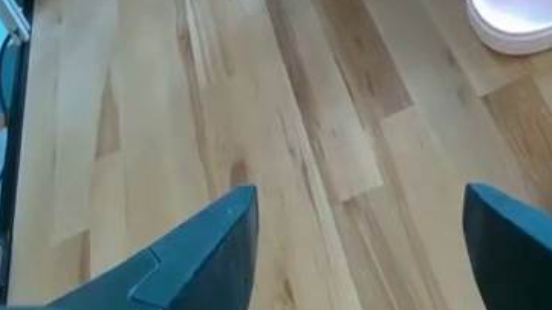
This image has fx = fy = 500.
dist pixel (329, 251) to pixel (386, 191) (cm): 5.8
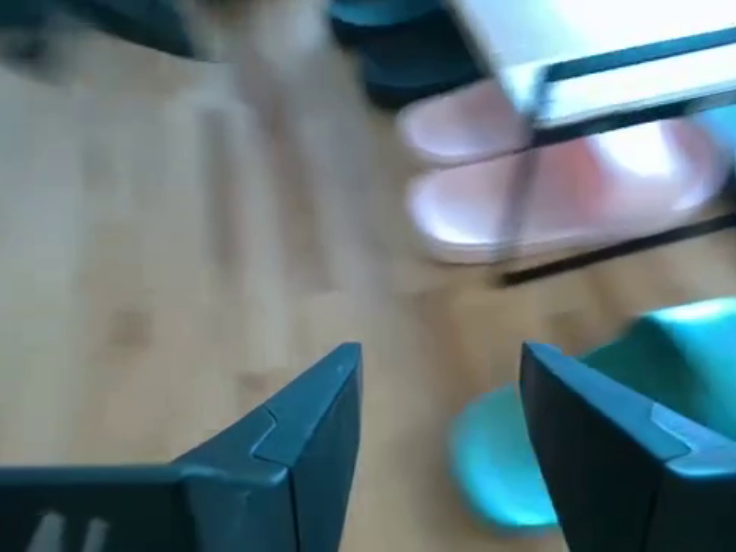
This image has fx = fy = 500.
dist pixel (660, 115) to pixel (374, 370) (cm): 22.7
